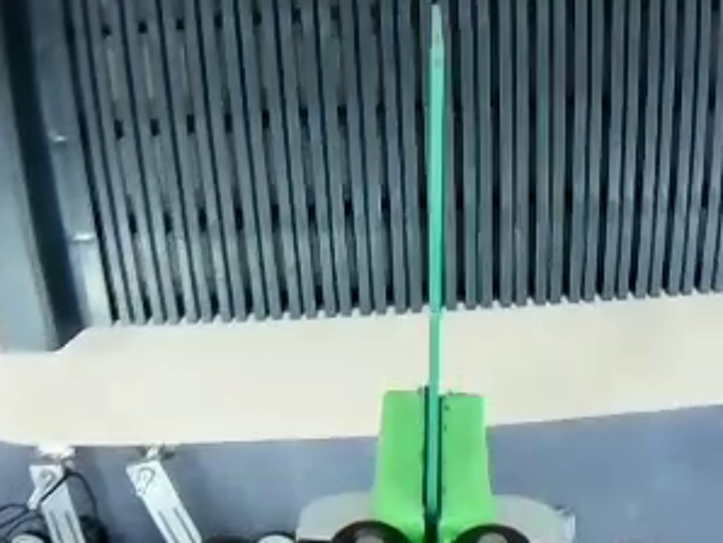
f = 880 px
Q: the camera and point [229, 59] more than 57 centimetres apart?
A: Nope
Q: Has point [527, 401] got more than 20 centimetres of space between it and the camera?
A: Yep
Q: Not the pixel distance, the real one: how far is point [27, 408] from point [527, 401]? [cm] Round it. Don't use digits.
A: Twenty-seven centimetres
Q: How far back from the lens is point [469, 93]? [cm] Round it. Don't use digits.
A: Thirty-five centimetres
